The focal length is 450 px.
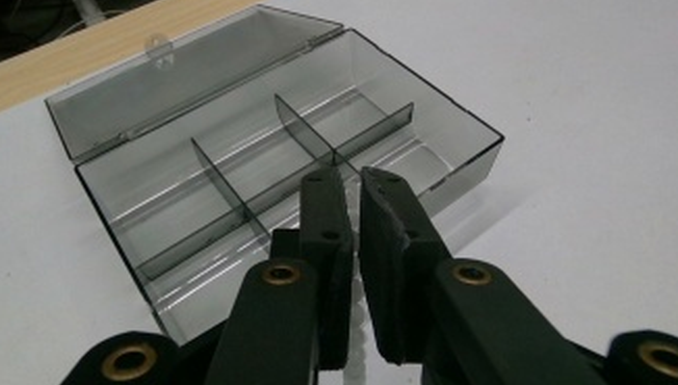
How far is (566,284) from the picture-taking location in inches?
9.02

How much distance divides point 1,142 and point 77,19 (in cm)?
133.8

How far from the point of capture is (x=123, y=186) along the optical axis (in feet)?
0.857

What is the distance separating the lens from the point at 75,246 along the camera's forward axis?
24.4 centimetres

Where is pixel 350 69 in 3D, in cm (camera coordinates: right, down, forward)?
(0.7, -8.2, 30.6)

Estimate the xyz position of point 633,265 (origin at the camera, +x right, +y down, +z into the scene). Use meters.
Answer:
(0.150, 0.037, 0.235)

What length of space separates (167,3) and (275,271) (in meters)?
0.422

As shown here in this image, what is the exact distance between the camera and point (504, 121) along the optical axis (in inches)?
11.67

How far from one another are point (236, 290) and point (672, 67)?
1.085 feet

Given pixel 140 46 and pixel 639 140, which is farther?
pixel 140 46

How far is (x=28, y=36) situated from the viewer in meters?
1.334

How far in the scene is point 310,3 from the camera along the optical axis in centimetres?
38.3

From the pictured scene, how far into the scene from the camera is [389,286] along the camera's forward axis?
0.086 m

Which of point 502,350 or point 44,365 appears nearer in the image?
point 502,350

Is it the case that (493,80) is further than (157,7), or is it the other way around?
(157,7)

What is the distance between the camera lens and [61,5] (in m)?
1.427

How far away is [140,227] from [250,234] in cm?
6.4

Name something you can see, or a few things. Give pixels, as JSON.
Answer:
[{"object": "box", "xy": [294, 161]}]
